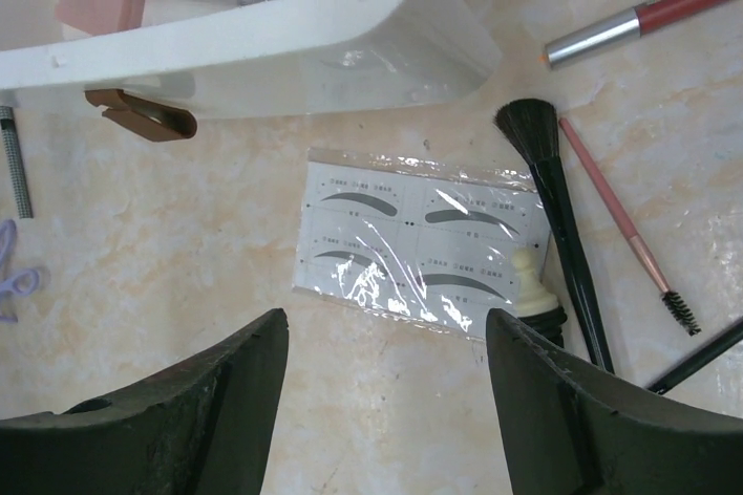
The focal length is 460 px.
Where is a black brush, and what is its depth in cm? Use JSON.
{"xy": [556, 199], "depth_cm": 22.0}
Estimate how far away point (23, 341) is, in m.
0.44
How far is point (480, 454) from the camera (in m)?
0.26
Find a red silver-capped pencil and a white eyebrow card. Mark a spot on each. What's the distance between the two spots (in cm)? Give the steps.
Red silver-capped pencil: at (625, 27), depth ~ 20.2 cm
White eyebrow card: at (421, 246), depth ~ 26.0 cm
Gap in the image plane ~ 13.2 cm
Depth gap = 26.0 - 20.2 = 5.8 cm
Straight-line distance = sqrt(gap in the image plane**2 + depth gap**2) = sqrt(13.2**2 + 5.8**2) = 14.4 cm
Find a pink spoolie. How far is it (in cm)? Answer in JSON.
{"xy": [617, 212], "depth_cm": 21.5}
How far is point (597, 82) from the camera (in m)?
0.22
